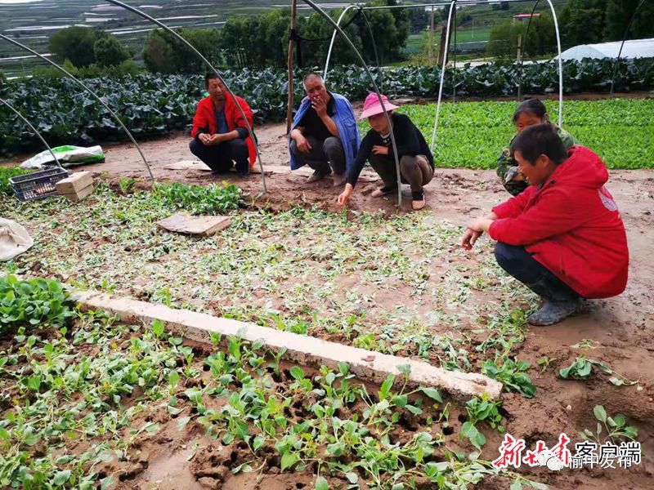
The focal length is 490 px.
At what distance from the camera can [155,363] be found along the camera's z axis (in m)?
2.54

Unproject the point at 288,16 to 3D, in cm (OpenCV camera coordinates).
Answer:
(-163, -957, 2034)

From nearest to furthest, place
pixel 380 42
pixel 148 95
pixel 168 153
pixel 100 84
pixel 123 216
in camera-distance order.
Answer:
pixel 123 216 < pixel 168 153 < pixel 148 95 < pixel 100 84 < pixel 380 42

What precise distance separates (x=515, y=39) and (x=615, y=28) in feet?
13.4

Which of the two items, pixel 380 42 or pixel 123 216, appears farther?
pixel 380 42

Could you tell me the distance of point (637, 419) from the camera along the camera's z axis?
6.97ft

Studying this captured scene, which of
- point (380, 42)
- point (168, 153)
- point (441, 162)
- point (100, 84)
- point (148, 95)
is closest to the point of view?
point (441, 162)

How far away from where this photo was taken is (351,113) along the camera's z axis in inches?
205

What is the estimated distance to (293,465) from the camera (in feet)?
6.24

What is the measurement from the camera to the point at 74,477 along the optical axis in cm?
189

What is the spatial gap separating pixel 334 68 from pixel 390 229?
10.8 m

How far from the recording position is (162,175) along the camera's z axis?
655cm

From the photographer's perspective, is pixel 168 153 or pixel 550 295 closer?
pixel 550 295

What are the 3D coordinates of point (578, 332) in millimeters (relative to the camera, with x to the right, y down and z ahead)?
(1325, 463, 2561)

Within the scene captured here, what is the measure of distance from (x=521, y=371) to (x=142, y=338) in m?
2.07

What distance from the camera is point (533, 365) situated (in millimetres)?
2369

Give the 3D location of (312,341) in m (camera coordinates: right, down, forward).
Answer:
(-0.07, 0.50, 2.52)

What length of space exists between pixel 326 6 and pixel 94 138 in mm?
6744

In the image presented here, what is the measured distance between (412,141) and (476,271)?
1.62 metres

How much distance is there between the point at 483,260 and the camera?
3527 mm

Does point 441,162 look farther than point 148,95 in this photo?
No

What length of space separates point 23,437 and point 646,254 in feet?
12.7
